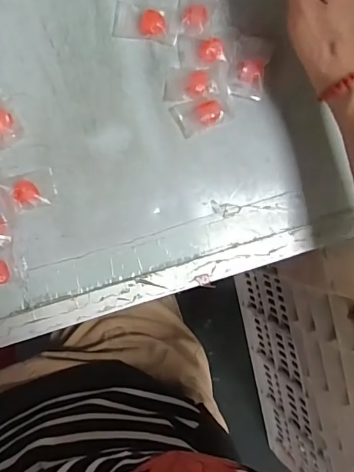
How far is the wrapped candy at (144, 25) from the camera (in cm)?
37.2
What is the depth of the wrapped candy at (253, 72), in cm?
38.3
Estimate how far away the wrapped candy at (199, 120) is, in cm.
37.9
